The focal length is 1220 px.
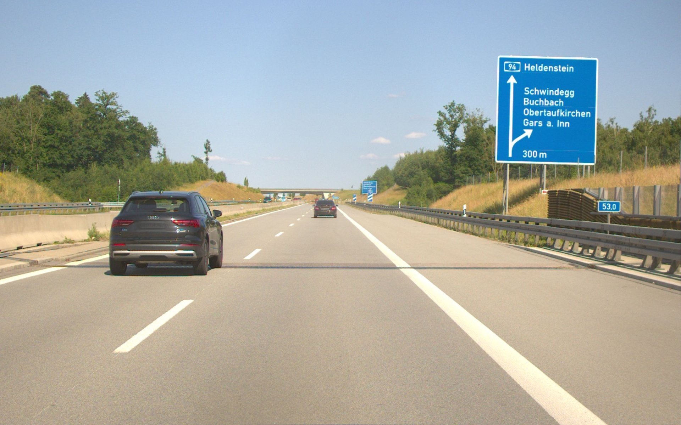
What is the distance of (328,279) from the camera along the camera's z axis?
2201 centimetres

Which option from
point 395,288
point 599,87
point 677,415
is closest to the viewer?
point 677,415

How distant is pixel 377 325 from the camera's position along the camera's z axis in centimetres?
1436

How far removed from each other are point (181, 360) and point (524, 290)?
963cm

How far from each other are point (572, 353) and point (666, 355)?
2.98 feet

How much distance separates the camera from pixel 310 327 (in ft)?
45.9

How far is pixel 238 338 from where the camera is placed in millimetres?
12891

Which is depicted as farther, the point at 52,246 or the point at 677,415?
the point at 52,246

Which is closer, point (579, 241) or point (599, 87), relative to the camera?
point (579, 241)

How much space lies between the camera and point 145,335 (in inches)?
512

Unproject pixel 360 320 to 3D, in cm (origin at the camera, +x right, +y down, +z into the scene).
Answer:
(27, 137, 1489)

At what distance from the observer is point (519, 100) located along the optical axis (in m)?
64.1

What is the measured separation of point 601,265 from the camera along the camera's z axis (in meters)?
26.5

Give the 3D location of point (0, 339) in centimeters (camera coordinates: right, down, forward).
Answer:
(-351, 136, 1265)

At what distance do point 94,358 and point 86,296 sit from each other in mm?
6761

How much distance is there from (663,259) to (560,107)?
40.1 m

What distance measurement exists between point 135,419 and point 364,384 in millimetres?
2222

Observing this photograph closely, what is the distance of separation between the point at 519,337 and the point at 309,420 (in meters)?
5.40

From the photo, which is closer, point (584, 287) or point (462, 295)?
point (462, 295)

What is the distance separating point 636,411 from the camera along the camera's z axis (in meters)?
8.68

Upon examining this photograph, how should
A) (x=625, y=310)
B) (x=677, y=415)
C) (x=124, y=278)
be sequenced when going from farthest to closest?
(x=124, y=278)
(x=625, y=310)
(x=677, y=415)

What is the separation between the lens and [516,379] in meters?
10.2

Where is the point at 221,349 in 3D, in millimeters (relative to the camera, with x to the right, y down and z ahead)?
(-1156, 1393, 12057)
